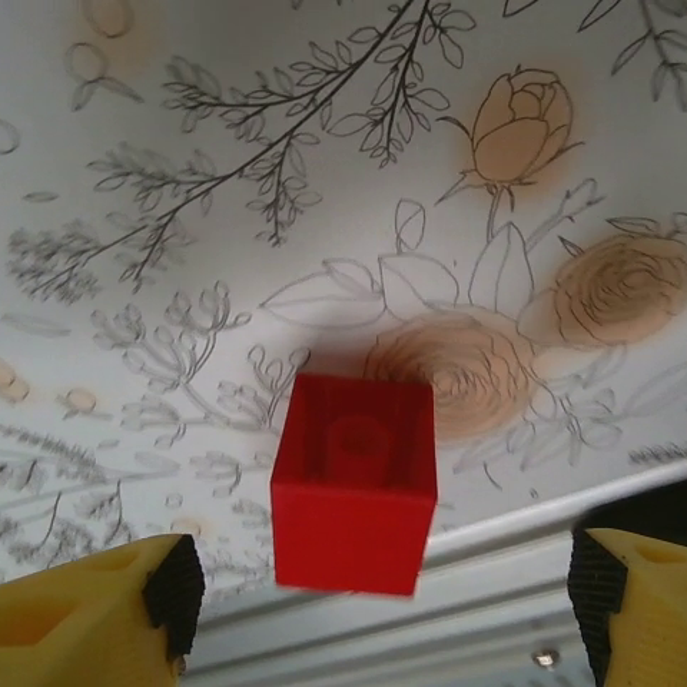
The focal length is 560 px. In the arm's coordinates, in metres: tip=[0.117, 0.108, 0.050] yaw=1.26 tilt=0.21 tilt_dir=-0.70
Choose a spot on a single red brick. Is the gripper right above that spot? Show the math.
Single red brick: at (355, 483)
Spot straight below the gripper: (393, 471)
Offset right in the picture ≈ -0.007 m
Offset up in the picture ≈ -0.001 m
Picture right, in the arm's axes = (cos(yaw), sin(yaw)) = (cos(1.26), sin(1.26)) = (0.306, 0.952)
Picture up, in the arm's axes = (-sin(yaw), cos(yaw)) = (-0.952, 0.306)
Move = offset right × picture right + offset up × picture up = -0.007 × (0.306, 0.952) + (-0.001) × (-0.952, 0.306) = (-0.001, -0.007) m
Goal = tip + move = (0.117, 0.108) + (-0.001, -0.007) = (0.116, 0.101) m
Distance to move = √((-0.001)² + (-0.007)²) = 0.007 m
Lined up (within 0.02 m)? 0.007 < 0.02, so yes
